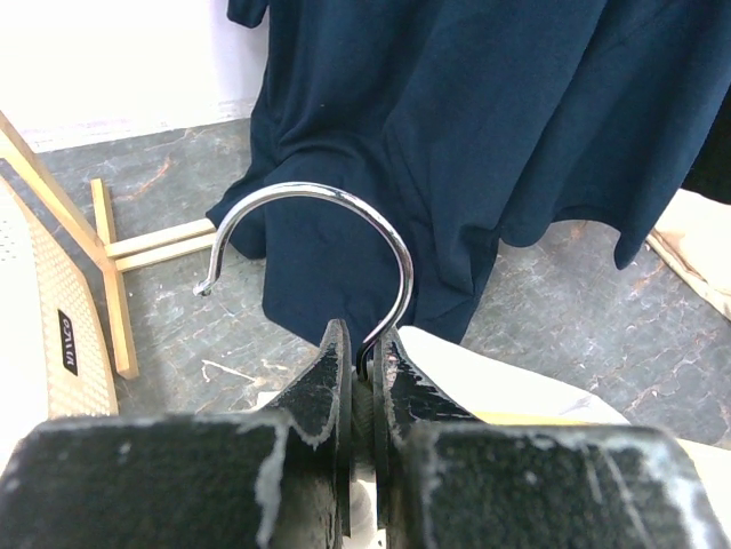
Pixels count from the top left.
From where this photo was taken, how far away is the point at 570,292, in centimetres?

54.0

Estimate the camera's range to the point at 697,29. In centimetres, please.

23.7

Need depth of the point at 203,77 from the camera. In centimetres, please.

60.6

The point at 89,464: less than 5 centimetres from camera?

Yep.

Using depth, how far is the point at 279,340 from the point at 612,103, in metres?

0.371

